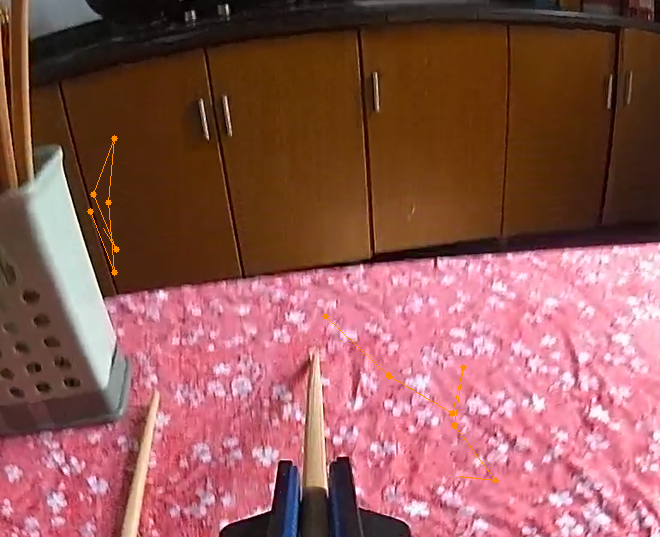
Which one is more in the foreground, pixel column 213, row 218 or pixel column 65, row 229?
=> pixel column 65, row 229
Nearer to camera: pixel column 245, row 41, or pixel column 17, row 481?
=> pixel column 17, row 481
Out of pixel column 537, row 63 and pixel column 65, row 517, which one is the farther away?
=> pixel column 537, row 63
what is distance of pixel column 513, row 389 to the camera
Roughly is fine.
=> 273 millimetres
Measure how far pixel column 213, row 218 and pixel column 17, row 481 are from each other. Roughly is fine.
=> 1215 millimetres
